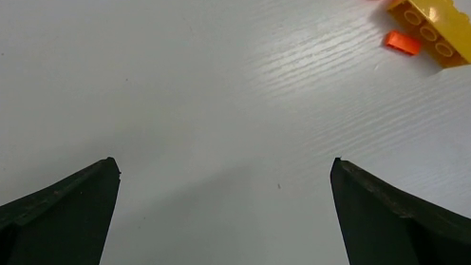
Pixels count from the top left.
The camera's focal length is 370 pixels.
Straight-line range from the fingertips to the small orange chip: 0.188 m.
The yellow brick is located 0.189 m from the end effector's fingertips.
